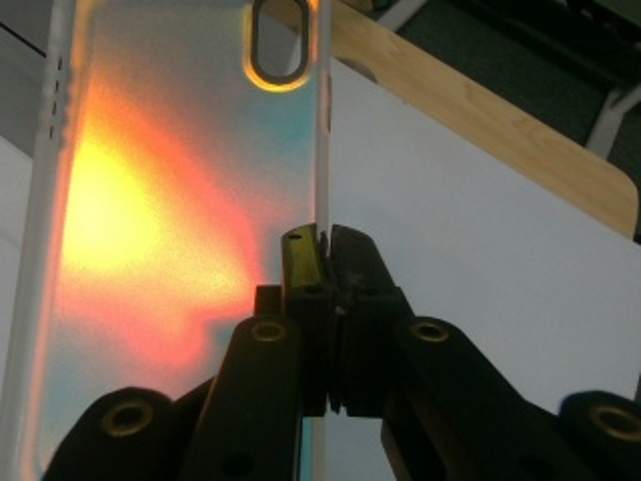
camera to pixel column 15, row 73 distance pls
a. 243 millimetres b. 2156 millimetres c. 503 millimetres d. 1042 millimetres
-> a.
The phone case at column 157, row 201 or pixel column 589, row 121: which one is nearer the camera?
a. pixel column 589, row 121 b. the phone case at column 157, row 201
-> b.
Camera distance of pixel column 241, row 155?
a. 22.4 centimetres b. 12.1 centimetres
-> b.
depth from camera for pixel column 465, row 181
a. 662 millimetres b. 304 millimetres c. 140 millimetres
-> b.
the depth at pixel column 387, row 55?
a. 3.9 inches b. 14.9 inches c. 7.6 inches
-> b.
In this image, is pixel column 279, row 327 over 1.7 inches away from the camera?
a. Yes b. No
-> a.
